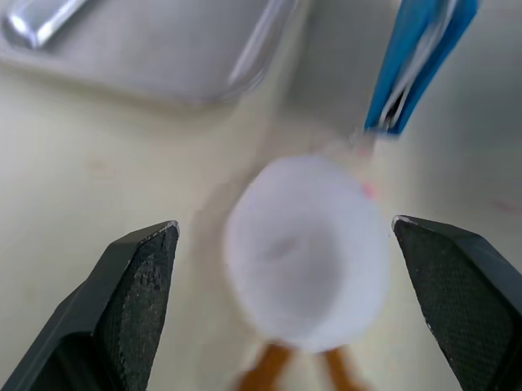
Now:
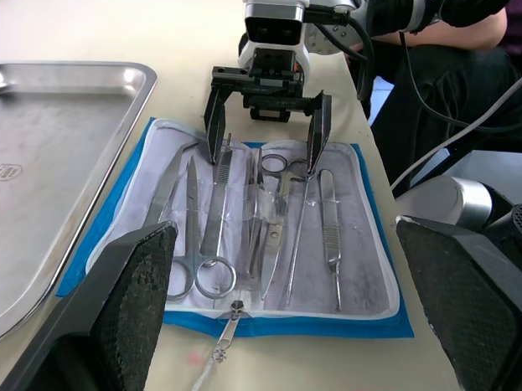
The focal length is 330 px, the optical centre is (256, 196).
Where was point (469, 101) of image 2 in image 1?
out of view
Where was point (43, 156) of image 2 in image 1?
out of view
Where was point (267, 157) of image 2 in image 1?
out of view
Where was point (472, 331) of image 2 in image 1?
on the gripper
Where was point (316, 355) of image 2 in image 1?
[464, 153]
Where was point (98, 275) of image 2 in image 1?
on the gripper
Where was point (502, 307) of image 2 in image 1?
on the gripper
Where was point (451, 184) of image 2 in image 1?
out of view
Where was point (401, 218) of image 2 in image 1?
on the gripper
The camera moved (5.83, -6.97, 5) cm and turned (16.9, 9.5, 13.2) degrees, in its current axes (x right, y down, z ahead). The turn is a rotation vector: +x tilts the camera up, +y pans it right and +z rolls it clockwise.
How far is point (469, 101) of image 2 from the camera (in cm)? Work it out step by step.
Same point in image 1: out of view, so can't triangulate
Depth ≈ 75.4 cm
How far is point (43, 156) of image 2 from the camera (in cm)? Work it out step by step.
Same point in image 1: out of view, so can't triangulate
Depth ≈ 27.3 cm
